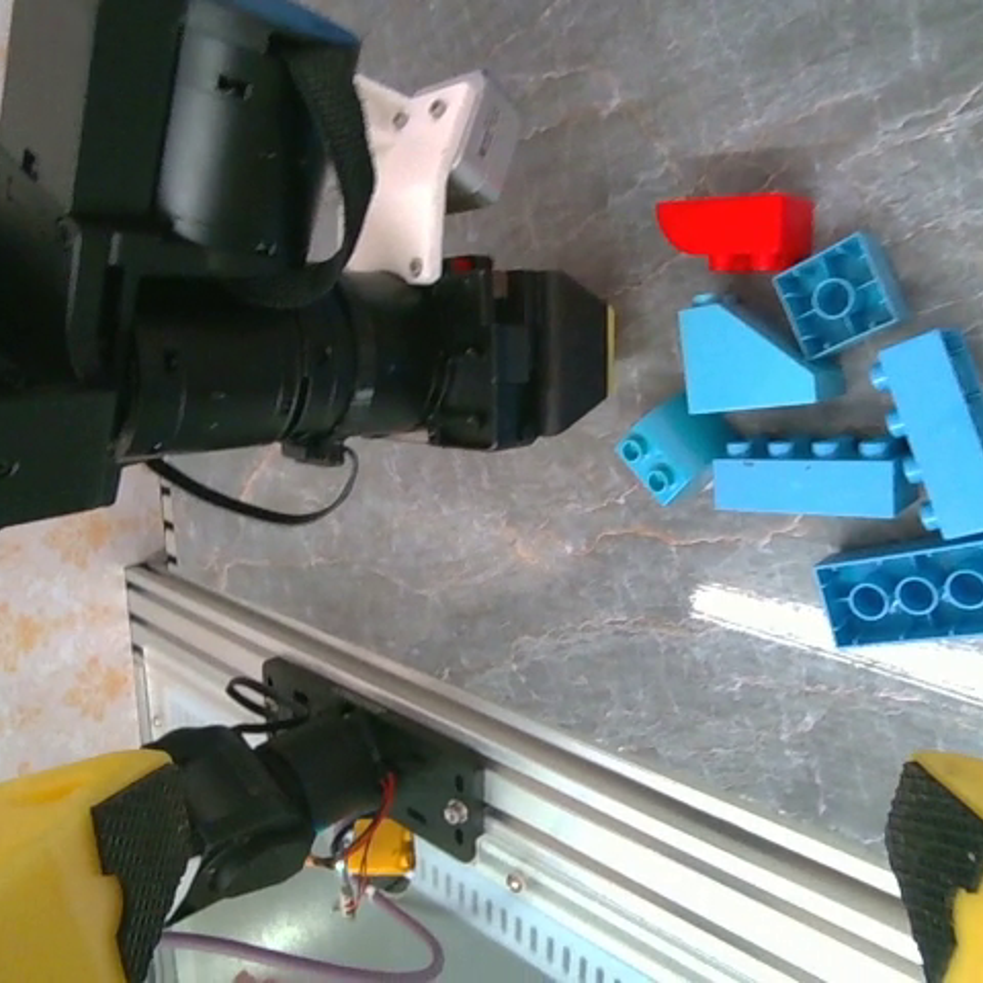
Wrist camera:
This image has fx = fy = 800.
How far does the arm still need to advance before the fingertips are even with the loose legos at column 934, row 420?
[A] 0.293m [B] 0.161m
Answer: [B]
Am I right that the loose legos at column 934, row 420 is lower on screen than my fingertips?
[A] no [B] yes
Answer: [A]
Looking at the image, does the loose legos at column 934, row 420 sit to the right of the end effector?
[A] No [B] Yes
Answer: [B]
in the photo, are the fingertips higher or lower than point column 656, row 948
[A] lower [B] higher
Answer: [B]
